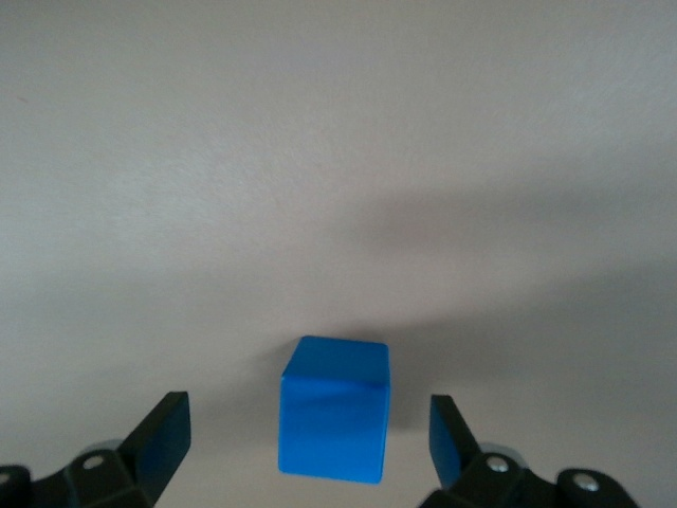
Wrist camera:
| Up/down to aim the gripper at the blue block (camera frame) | down |
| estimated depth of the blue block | 7 inches |
